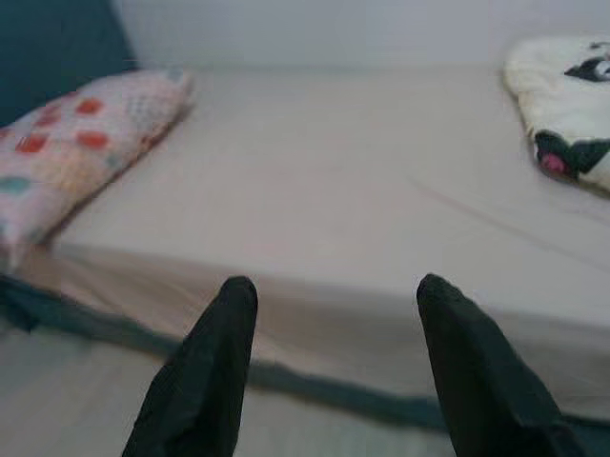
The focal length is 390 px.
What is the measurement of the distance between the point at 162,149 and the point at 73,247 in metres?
0.31

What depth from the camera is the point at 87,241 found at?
0.76 meters

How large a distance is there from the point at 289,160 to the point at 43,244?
0.53m

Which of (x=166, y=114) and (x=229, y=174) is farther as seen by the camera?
(x=166, y=114)

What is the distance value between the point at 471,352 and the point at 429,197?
2.088 ft

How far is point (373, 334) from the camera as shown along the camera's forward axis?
22.86 inches

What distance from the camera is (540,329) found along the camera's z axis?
1.616ft

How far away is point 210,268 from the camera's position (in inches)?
25.31

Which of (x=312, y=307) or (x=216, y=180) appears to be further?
(x=216, y=180)

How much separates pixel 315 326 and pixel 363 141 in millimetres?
426

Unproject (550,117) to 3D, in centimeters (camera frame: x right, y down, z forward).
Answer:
(46.5, -20.5, 73.2)

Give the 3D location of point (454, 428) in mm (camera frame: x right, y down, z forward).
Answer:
(32, 43, 82)

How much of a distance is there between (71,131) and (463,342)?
96.7cm

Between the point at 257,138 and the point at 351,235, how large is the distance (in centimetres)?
39.5

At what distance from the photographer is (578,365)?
0.49 meters

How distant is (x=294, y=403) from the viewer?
882 mm

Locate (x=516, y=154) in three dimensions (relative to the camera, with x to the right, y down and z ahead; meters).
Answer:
(0.402, -0.136, 0.738)

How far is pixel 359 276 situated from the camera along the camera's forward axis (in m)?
0.57

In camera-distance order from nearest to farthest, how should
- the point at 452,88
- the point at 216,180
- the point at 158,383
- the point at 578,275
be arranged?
1. the point at 158,383
2. the point at 578,275
3. the point at 216,180
4. the point at 452,88

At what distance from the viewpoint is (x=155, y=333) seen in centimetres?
82.9

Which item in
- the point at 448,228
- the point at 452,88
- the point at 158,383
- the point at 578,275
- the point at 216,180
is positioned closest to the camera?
the point at 158,383

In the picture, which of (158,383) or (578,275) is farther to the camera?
(578,275)

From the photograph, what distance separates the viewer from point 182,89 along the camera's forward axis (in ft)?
3.45
